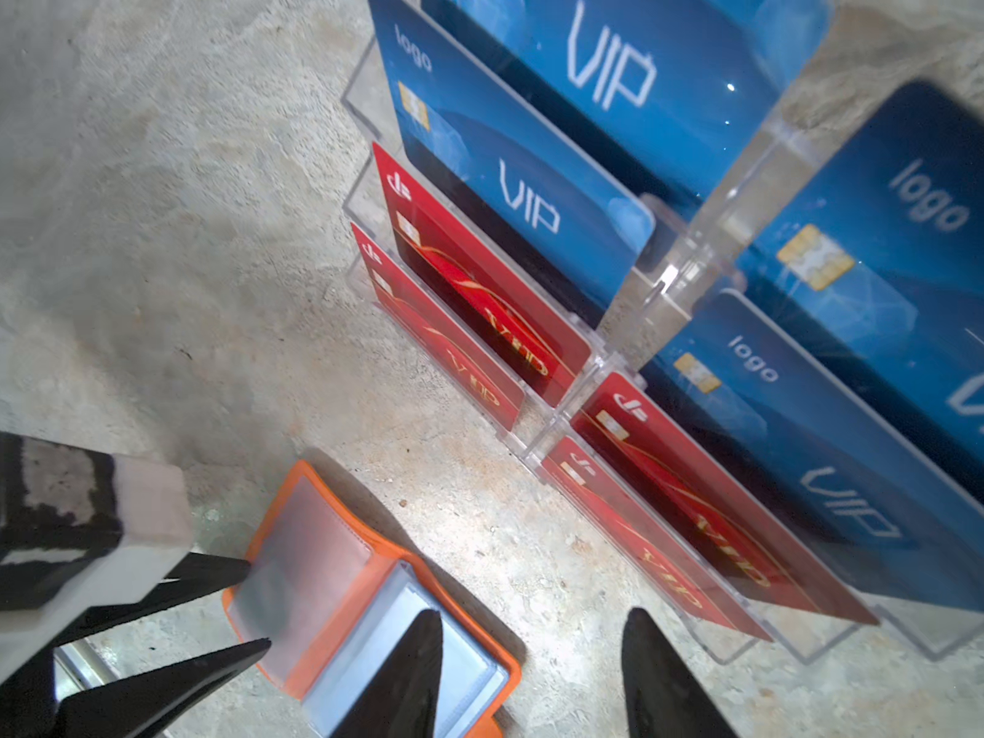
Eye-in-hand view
<question>If this photo were rotated 90 degrees counterclockwise, would the red credit card located at (399, 285) be below or above the blue card located at (567, 221)?
A) above
B) below</question>
<answer>B</answer>
<question>In a left-right mirrored copy of the photo, which side of the blue card located at (567, 221) is the red credit card located at (399, 285) on, right or left?
A) left
B) right</question>
<answer>B</answer>
<question>Suppose both were swapped for identical balls at the same spots. Which ball would appear larger, the blue card located at (567, 221) or the red credit card located at (399, 285)?
A) the red credit card
B) the blue card</question>
<answer>B</answer>
